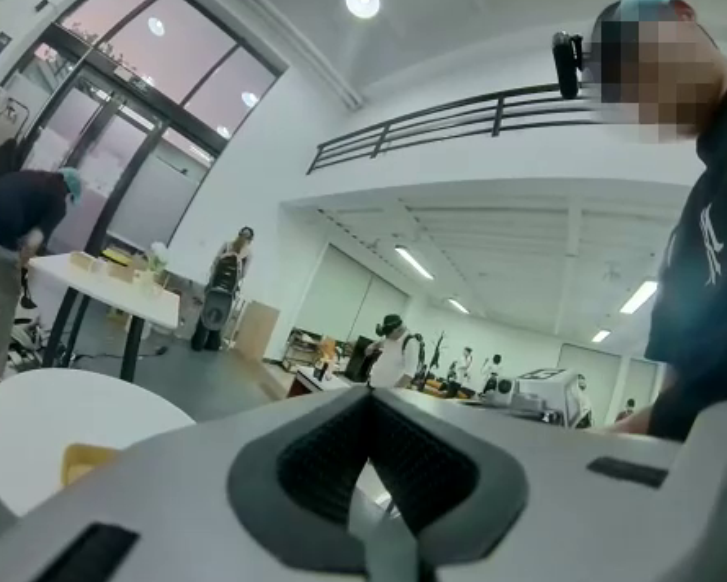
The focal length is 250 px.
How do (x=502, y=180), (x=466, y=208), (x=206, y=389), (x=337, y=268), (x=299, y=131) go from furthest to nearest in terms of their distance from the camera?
1. (x=337, y=268)
2. (x=299, y=131)
3. (x=466, y=208)
4. (x=206, y=389)
5. (x=502, y=180)

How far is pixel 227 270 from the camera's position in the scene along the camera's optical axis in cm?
238.0

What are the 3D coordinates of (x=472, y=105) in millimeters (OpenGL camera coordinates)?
(1097, 1830, -1952)

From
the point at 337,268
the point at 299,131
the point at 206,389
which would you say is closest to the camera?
the point at 206,389

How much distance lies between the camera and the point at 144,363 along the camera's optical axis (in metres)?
1.539

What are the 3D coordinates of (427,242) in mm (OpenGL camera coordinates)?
(881, 662, -3302)

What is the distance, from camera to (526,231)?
85.08 inches

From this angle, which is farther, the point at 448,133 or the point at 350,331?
the point at 350,331

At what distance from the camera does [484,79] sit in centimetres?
205.5

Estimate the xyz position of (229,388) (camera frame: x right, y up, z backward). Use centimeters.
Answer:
(-119.2, -88.6, -200.1)

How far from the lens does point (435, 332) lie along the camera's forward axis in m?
5.429

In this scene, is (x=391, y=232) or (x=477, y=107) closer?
(x=477, y=107)

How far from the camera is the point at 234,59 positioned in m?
2.514

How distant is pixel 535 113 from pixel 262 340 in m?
4.313

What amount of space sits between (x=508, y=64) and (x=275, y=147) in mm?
3274

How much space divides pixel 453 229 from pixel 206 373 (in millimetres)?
3009

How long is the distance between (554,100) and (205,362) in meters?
4.011

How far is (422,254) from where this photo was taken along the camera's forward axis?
3869 millimetres

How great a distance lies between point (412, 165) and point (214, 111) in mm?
2918

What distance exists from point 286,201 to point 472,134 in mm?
2595

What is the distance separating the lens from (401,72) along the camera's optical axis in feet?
9.351

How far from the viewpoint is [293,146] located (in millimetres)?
3363
